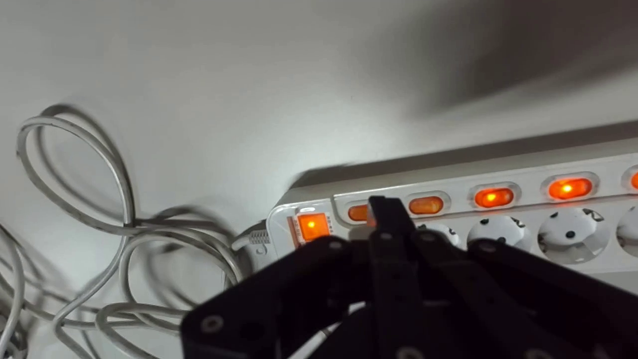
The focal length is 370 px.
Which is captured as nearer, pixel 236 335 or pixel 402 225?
pixel 236 335

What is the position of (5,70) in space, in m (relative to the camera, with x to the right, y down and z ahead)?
(-0.284, -0.100, 0.330)

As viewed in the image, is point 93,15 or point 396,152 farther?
point 93,15

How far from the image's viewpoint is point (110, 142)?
1.077 ft

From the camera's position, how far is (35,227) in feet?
1.274

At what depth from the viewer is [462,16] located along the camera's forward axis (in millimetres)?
235

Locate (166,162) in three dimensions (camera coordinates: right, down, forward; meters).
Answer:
(-0.135, -0.017, 0.321)

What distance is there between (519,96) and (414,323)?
216 mm

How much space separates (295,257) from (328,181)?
0.181 metres

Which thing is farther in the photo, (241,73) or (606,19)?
(241,73)

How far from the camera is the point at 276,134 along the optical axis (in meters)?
0.288

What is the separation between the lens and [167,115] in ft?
1.002

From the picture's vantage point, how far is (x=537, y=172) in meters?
0.221

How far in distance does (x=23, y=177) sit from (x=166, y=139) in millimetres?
178

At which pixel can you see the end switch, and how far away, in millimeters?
[357, 212], 254 millimeters

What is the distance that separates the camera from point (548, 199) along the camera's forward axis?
22.5cm

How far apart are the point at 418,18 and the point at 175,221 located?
10.47 inches

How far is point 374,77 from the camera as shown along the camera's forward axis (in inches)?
10.16
